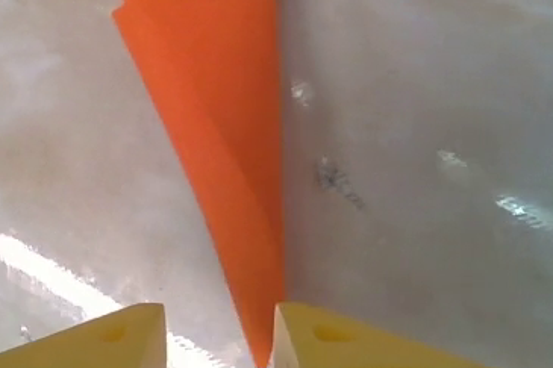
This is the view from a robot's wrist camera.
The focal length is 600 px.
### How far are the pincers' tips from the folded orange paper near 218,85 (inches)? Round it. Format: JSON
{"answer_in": 2}

